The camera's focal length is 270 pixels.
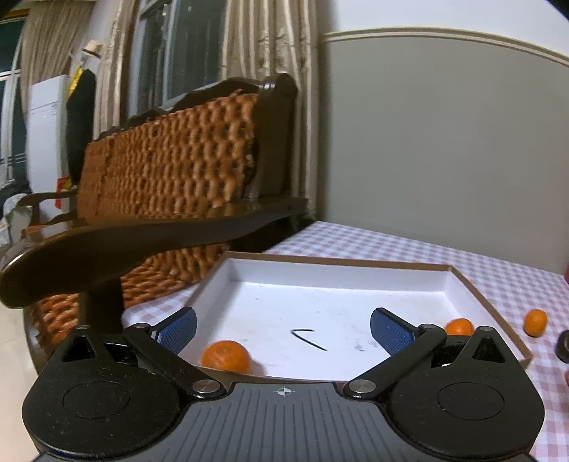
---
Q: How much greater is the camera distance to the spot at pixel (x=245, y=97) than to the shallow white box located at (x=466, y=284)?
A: 31.6 cm.
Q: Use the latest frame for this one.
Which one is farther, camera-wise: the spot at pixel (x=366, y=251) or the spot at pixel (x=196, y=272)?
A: The spot at pixel (x=196, y=272).
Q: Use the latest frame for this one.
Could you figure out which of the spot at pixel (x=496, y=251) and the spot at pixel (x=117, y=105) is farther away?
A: The spot at pixel (x=117, y=105).
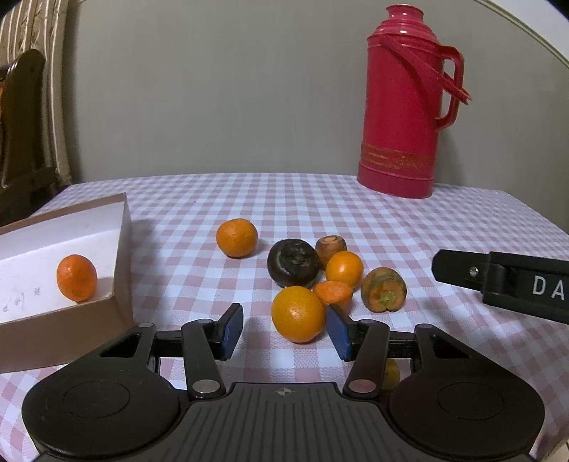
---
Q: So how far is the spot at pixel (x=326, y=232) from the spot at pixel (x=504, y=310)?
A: 21.3 cm.
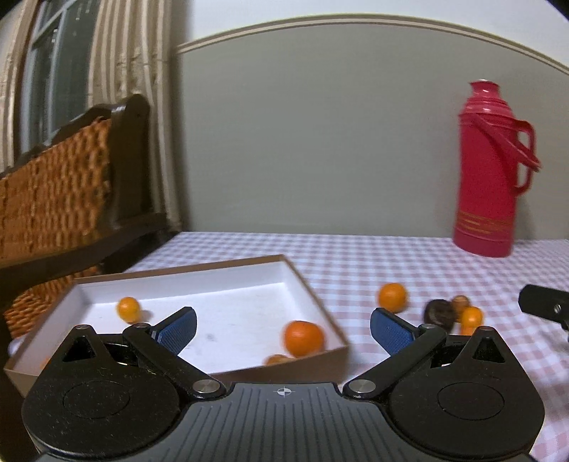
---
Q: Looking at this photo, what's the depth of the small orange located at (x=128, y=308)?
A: 27.5 cm.
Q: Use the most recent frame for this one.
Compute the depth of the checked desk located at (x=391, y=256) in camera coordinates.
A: 46.7 cm.
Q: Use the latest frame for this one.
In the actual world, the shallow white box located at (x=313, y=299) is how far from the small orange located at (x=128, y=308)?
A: 22.0 cm.
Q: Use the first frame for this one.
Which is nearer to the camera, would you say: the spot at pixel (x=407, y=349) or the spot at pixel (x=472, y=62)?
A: The spot at pixel (x=407, y=349).
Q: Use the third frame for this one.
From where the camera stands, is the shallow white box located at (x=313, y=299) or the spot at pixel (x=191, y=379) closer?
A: The spot at pixel (x=191, y=379).
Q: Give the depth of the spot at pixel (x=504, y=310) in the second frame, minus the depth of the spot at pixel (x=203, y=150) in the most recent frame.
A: -48.1 cm.
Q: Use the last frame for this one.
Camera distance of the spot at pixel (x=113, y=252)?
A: 47.1 cm.
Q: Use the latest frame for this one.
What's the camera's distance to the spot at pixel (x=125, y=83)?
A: 55.6 cm.
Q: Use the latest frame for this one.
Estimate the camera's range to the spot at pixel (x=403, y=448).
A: 3.8 cm.
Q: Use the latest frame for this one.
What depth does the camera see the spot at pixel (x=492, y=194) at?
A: 39.3 cm.
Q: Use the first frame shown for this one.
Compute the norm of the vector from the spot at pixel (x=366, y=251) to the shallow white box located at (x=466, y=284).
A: 23.6 cm.
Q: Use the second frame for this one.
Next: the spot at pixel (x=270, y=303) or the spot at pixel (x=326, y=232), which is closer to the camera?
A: The spot at pixel (x=270, y=303).
